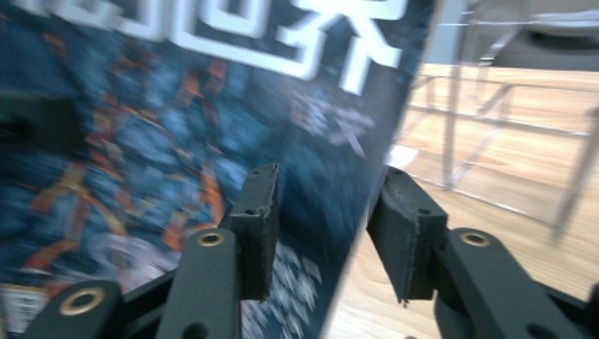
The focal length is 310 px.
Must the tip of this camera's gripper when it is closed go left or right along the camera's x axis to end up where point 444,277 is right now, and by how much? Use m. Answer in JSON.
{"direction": "right", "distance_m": 0.024}

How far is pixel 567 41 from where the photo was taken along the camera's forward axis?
150.2 cm

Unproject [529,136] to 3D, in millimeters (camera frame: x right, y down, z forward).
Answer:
(217, -31, 288)

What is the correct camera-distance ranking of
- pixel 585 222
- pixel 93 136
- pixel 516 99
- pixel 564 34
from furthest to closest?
pixel 564 34 > pixel 516 99 > pixel 585 222 > pixel 93 136

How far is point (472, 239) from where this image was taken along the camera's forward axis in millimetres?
68

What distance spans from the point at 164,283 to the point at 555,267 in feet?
0.766

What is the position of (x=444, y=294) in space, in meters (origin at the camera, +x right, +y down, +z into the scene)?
(0.033, 0.028, 0.069)

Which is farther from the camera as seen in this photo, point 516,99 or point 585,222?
point 516,99

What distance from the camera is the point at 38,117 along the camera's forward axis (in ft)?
0.391

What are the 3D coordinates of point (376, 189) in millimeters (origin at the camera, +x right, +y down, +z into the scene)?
(22, 6, 88)

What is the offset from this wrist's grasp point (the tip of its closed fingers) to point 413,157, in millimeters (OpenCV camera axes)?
(106, -18, 197)

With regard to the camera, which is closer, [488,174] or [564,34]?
[488,174]

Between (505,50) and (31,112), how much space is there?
1.993 meters

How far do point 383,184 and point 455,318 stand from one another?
3.7cm

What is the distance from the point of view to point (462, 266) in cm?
6.0

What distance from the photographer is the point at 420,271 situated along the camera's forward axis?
0.245 ft

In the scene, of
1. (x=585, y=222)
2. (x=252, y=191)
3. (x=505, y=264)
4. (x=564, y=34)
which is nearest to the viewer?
(x=505, y=264)

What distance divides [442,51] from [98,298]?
5.499 ft

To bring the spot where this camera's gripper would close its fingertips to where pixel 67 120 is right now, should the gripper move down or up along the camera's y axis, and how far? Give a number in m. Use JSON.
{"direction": "up", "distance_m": 0.026}

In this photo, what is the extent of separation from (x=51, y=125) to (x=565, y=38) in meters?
2.105

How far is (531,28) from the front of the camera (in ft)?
5.524

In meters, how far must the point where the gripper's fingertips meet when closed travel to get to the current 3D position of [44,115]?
0.112

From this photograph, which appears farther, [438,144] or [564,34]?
[564,34]

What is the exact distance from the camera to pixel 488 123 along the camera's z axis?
1.044ft

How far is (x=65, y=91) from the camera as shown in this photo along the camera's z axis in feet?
0.408

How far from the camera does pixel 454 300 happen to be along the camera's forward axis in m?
0.065

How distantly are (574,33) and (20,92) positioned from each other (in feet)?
6.543
